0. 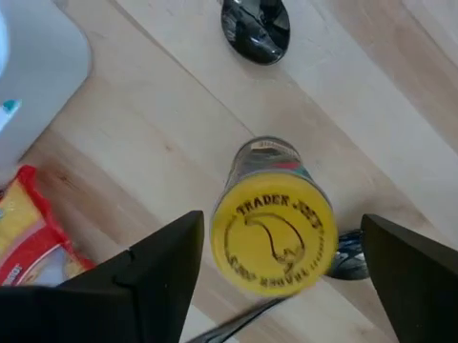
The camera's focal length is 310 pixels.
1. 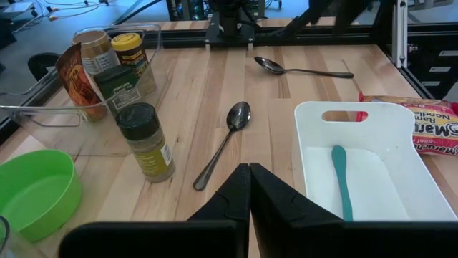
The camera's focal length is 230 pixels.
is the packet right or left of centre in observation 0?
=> left
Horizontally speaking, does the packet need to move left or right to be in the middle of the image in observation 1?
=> left
